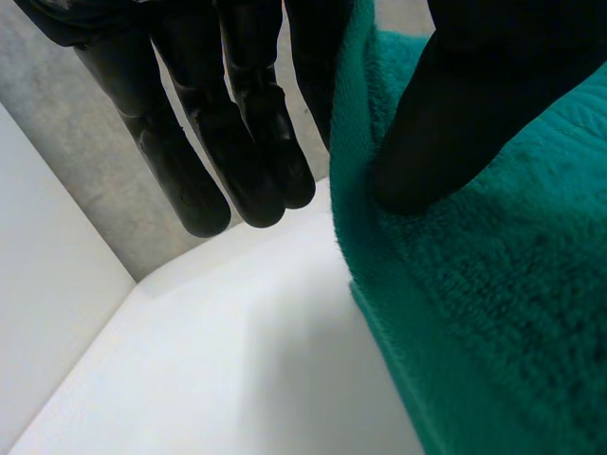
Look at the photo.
**Which is closer: the spot at pixel column 194, row 251, the spot at pixel column 199, row 396?
A) the spot at pixel column 199, row 396 B) the spot at pixel column 194, row 251**
A) the spot at pixel column 199, row 396

**how far away is the spot at pixel column 37, row 412 from the camera in this shot
A) 7 inches B) 13 inches**
B) 13 inches

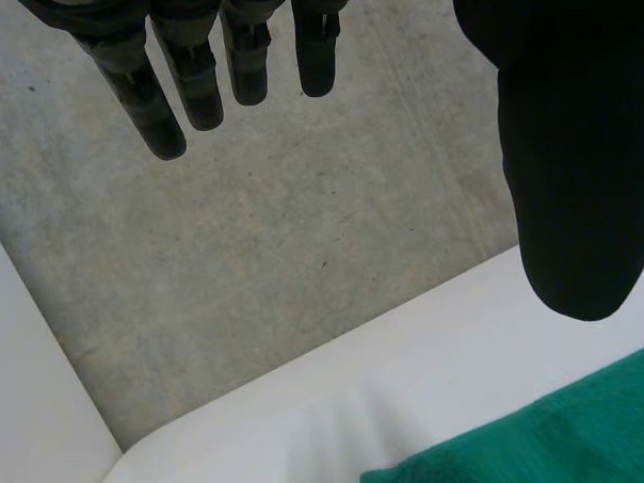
**Which is closer: the spot at pixel column 170, row 478, the spot at pixel column 421, row 190?
A) the spot at pixel column 170, row 478 B) the spot at pixel column 421, row 190**
A) the spot at pixel column 170, row 478

**how far away is the spot at pixel column 342, row 160 from the camera in this shot
A) 22 inches B) 44 inches**
A) 22 inches

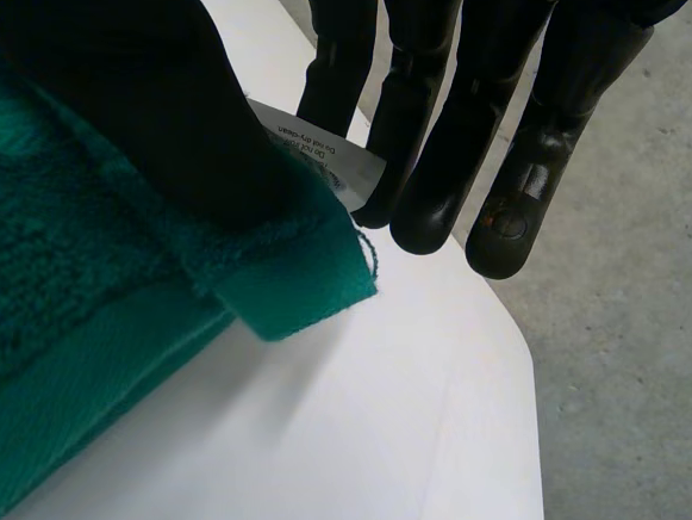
**Which is closer: the spot at pixel column 522, row 359, the spot at pixel column 229, row 514?
A) the spot at pixel column 522, row 359 B) the spot at pixel column 229, row 514**
B) the spot at pixel column 229, row 514

**how far away is the spot at pixel column 584, row 420 from the camera in this shot
A) 8 inches B) 14 inches C) 23 inches**
C) 23 inches

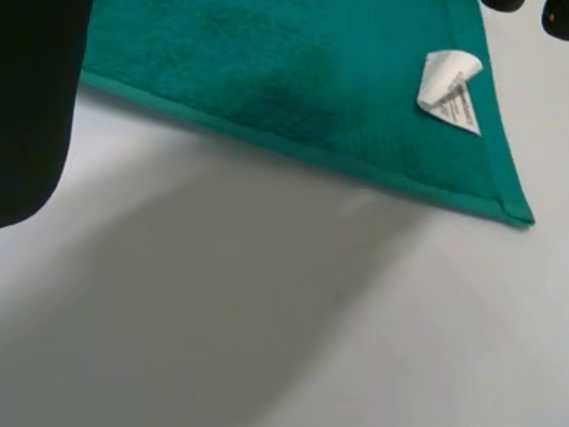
**Which is closer: the spot at pixel column 506, row 64, the spot at pixel column 192, row 136?
A) the spot at pixel column 192, row 136 B) the spot at pixel column 506, row 64**
A) the spot at pixel column 192, row 136

**how far away is the spot at pixel column 151, row 341 from the camera in this shot
A) 7 inches B) 2 inches C) 4 inches**
A) 7 inches

